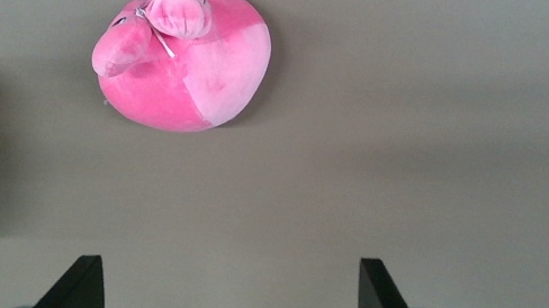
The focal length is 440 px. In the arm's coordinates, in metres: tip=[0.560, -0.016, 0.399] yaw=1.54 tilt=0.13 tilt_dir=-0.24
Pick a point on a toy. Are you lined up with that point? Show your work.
Toy: at (188, 59)
Spot straight below the gripper: (261, 83)
Gap right in the picture ≈ -0.064 m
Gap up in the picture ≈ 0.049 m
Picture right, in the arm's axes = (cos(yaw), sin(yaw)) = (cos(1.54), sin(1.54)) = (0.031, 1.000)
Picture up, in the arm's axes = (-sin(yaw), cos(yaw)) = (-1.000, 0.031)
Move = gap right * picture right + gap up * picture up = -0.064 * (0.031, 1.000) + 0.049 * (-1.000, 0.031) = (-0.051, -0.062) m
Target = tip + move = (0.560, -0.016) + (-0.051, -0.062) = (0.509, -0.078) m
Length of the move = sqrt((-0.051)^2 + (-0.062)^2) = 0.080 m
Lined up (within 0.02 m)? 0.080 >= 0.02, so no
